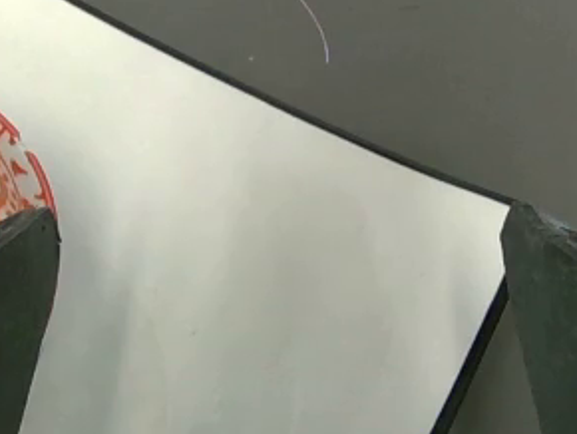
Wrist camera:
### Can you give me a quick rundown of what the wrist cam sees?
A flat white panel with a black edge fills most of the view, lying on a dark grey surface. Part of something round with a red and white pattern shows at the left edge. Two dark gripper fingers come in from the left and right sides.

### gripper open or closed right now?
It's open, with the fingers wide apart.

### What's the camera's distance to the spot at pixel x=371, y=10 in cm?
28.2

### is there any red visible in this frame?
Yes, there's a red pattern at the left edge.

